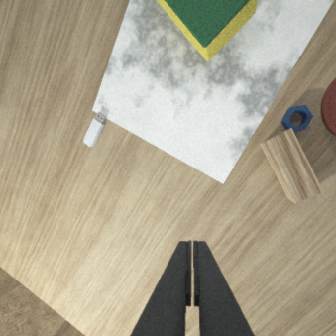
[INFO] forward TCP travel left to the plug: 21.4 cm
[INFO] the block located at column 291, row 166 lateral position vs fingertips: right: 10.9 cm
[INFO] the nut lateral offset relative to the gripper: right: 12.5 cm
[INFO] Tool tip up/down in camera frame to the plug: up
